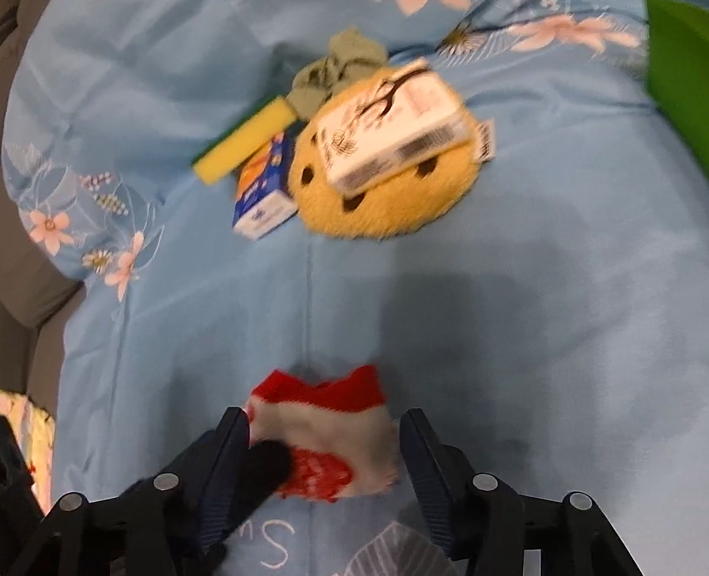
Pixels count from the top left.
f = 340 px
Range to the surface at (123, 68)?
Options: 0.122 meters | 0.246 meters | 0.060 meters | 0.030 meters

0.246 meters

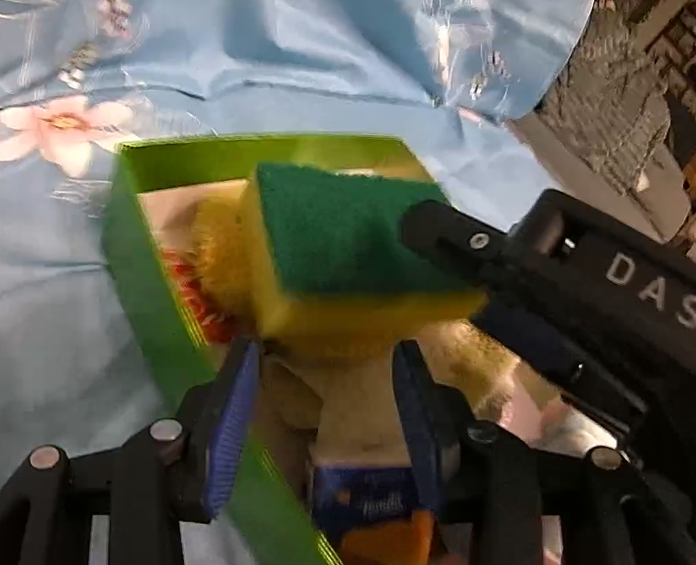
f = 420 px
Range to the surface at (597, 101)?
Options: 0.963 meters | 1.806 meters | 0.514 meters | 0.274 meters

0.963 meters

